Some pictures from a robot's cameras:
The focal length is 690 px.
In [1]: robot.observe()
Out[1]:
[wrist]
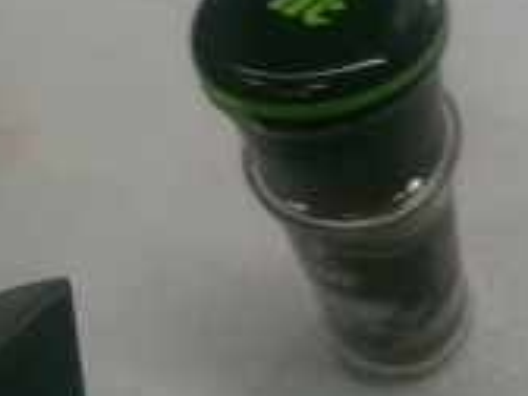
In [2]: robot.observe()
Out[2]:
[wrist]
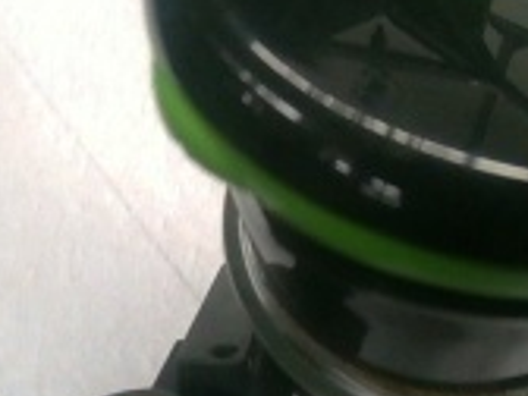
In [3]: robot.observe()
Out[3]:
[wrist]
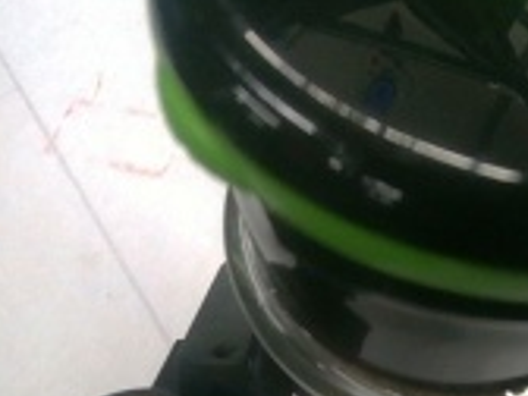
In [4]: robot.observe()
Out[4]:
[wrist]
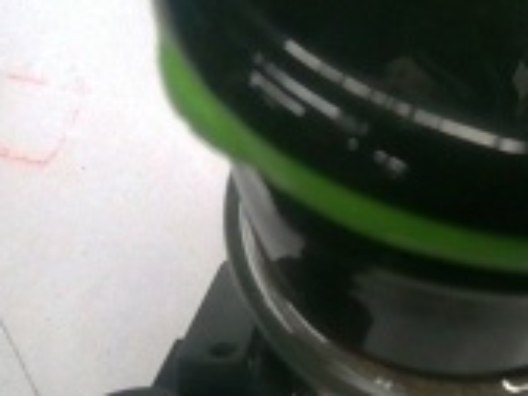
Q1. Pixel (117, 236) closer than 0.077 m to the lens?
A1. no

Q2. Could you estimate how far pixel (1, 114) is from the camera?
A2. approximately 0.178 m

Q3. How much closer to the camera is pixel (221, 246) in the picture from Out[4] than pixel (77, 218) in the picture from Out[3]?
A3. 0.069 m

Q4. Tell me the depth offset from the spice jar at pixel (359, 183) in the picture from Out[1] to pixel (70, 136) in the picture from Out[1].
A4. approximately 0.161 m

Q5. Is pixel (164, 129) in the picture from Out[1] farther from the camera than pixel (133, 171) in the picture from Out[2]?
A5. yes

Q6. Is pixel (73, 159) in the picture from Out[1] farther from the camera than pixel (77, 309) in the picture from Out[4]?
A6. yes

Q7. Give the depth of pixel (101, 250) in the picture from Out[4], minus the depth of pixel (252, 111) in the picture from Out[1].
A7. 0.051 m

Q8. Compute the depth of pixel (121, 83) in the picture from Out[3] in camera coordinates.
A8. approximately 0.250 m

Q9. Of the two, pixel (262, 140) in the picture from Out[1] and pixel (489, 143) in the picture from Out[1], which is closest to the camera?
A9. pixel (262, 140) in the picture from Out[1]

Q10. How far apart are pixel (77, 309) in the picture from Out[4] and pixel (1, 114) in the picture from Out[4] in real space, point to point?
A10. approximately 0.058 m

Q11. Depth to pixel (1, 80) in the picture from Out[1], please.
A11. approximately 0.309 m

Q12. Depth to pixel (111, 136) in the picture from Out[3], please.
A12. approximately 0.237 m

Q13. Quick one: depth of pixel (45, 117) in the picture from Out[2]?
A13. approximately 0.178 m

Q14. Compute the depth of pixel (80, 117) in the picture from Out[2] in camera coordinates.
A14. approximately 0.177 m

